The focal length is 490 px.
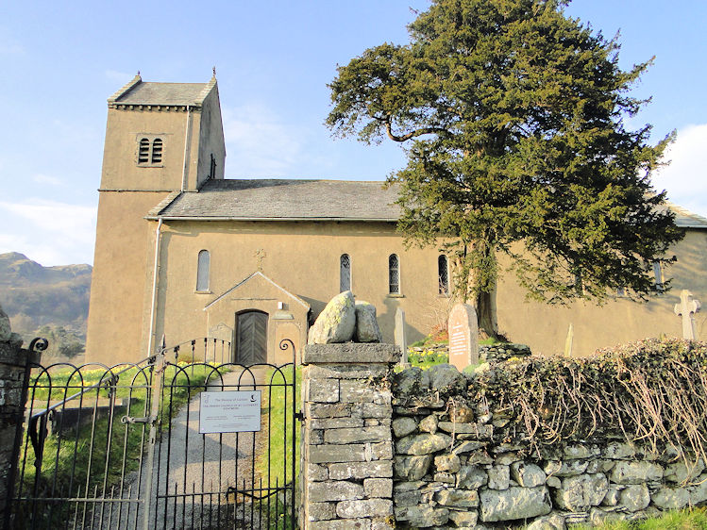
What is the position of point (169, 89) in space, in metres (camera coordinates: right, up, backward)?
(-9.30, 8.89, -24.70)

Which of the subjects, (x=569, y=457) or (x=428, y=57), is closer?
(x=569, y=457)

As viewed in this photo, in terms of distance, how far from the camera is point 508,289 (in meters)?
20.1

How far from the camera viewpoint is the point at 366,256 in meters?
19.9

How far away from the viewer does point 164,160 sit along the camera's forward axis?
879 inches

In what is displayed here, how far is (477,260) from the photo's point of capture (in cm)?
1384

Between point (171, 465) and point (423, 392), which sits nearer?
point (423, 392)

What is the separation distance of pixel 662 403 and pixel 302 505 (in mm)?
3740

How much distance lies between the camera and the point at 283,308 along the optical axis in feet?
58.9

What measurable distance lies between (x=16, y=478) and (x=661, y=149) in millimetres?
14886

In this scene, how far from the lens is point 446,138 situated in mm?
14881

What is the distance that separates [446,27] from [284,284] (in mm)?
10801

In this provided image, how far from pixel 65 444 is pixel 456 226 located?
11007 millimetres

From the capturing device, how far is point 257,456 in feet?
24.7

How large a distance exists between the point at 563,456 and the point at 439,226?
1019 centimetres

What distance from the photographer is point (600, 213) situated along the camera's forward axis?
41.3 ft

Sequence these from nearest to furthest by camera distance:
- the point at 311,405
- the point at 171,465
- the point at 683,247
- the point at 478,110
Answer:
the point at 311,405, the point at 171,465, the point at 478,110, the point at 683,247

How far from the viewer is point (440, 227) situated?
1433 centimetres

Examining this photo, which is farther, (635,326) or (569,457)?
(635,326)

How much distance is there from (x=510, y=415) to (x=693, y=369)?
6.78 feet

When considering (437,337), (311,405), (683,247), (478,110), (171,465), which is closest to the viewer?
(311,405)

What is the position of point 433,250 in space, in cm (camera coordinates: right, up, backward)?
(334, 61, -2034)

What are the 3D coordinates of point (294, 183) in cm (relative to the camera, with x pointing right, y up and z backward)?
(-282, 393, -2355)
